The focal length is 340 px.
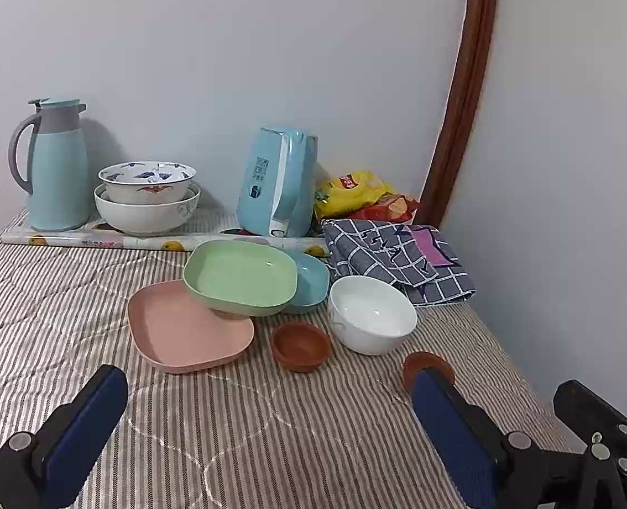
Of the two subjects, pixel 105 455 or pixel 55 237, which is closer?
pixel 105 455

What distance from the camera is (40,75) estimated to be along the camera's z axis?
0.440 metres

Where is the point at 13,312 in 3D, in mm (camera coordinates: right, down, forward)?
(-393, 73, 314)

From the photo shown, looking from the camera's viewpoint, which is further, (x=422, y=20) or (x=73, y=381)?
(x=422, y=20)

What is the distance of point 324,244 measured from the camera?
2.023 ft

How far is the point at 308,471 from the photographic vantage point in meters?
0.273

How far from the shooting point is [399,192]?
0.859 metres

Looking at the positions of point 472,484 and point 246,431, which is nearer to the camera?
point 472,484

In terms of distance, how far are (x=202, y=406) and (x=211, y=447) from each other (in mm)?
49

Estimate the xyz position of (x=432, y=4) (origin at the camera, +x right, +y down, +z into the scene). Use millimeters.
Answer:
(308, -601, 619)

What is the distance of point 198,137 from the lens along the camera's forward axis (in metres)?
0.635

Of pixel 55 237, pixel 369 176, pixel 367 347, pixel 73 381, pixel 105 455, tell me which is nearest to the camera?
pixel 105 455

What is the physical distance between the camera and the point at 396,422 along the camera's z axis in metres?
0.343

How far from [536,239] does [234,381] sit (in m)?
0.616

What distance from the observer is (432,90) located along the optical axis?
2.424 ft

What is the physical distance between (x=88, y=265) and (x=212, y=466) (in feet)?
1.199

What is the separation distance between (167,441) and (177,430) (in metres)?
0.016

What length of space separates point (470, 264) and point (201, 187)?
64.7cm

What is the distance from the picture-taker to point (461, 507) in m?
0.258

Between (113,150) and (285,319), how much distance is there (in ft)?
1.617

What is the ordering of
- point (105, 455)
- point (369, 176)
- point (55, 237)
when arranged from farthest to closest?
point (369, 176) > point (55, 237) > point (105, 455)

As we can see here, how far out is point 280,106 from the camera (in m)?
0.658

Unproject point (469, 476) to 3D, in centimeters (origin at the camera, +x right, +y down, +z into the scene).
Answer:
(4.3, 5.6, 6.8)
